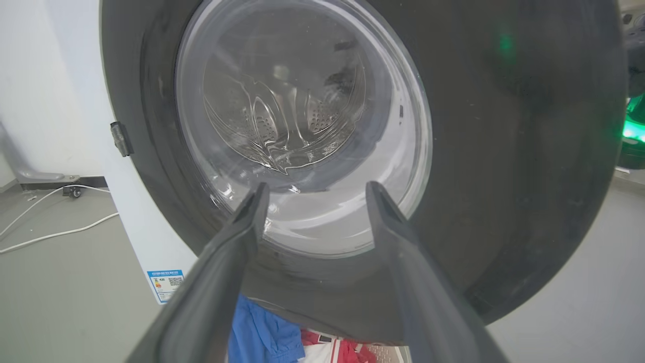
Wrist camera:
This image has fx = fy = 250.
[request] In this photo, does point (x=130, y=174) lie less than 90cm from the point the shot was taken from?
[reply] yes
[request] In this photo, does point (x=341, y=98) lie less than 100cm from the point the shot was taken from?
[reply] yes
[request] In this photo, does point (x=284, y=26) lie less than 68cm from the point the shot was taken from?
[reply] yes
